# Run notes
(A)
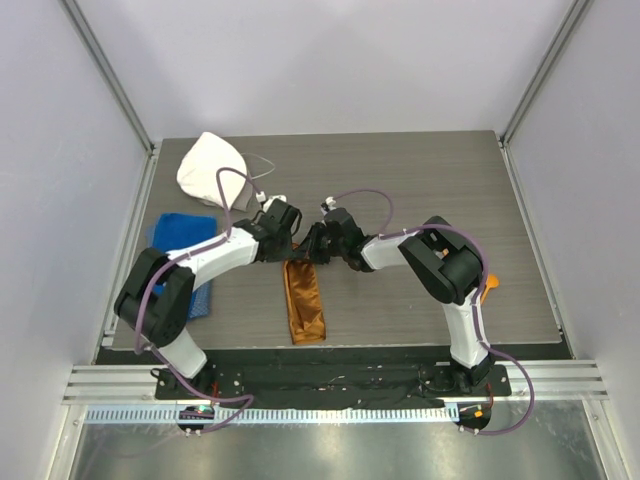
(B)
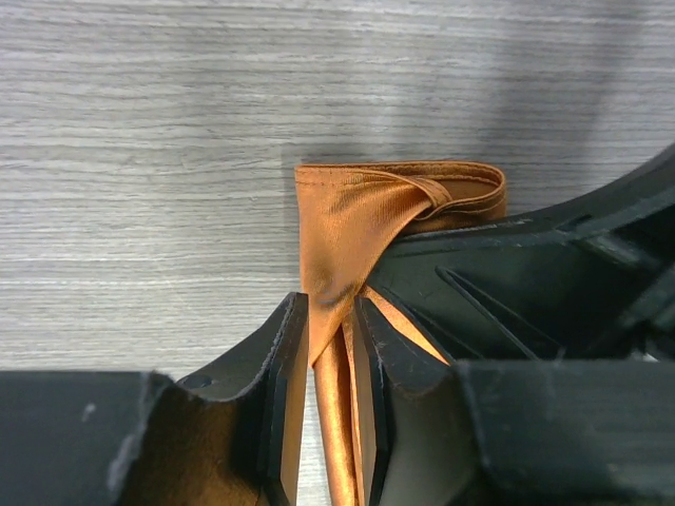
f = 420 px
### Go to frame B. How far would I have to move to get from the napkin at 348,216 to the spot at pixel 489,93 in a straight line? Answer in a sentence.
It comes to 7.6 cm.

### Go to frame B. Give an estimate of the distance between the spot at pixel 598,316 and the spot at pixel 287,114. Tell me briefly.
Looks like 12.3 cm.

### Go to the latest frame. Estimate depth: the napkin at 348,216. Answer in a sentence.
It's 15.2 cm away.

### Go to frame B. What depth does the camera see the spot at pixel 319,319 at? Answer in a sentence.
It's 16.8 cm away.

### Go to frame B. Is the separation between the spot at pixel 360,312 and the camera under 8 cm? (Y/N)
N

